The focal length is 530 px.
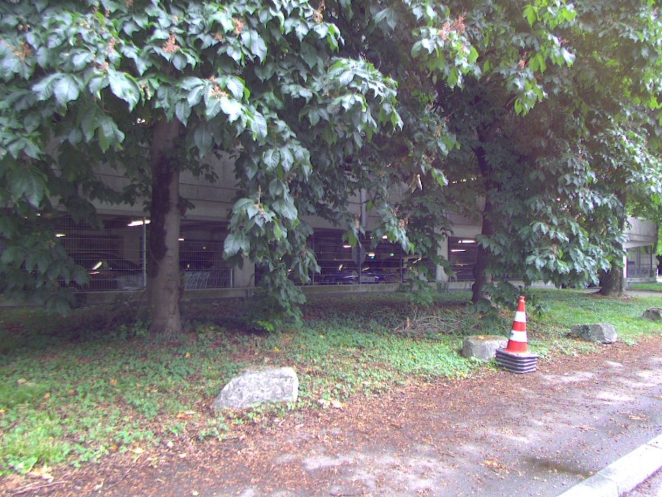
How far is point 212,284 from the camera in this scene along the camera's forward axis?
41.2 ft

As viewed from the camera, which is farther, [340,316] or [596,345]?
[340,316]

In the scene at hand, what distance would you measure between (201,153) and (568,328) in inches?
361

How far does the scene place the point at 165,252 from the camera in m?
7.02

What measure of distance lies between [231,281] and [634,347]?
27.7ft

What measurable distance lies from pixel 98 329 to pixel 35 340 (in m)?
0.84

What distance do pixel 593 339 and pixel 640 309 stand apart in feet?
20.6

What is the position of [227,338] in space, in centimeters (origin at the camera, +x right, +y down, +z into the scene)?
(-139, 116, 704)

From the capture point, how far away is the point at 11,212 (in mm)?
4742

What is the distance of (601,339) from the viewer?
9554 millimetres

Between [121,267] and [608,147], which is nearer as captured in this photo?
[608,147]

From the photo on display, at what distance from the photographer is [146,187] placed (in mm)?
7603

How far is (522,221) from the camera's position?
29.1ft

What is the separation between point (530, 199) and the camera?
28.0 ft

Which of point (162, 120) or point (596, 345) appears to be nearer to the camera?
point (162, 120)

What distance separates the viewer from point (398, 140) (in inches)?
226

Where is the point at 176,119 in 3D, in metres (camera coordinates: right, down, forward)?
(-0.95, -0.76, 3.28)

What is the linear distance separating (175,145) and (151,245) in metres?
1.30

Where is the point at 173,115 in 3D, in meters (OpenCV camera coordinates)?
(-0.97, -0.78, 3.27)

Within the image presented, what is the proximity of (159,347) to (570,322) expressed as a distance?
860cm

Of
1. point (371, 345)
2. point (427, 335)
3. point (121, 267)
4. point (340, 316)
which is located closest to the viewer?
point (371, 345)

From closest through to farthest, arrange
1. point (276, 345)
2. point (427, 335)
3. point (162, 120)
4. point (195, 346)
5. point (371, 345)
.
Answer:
point (162, 120) → point (195, 346) → point (276, 345) → point (371, 345) → point (427, 335)

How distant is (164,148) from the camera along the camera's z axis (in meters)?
6.97
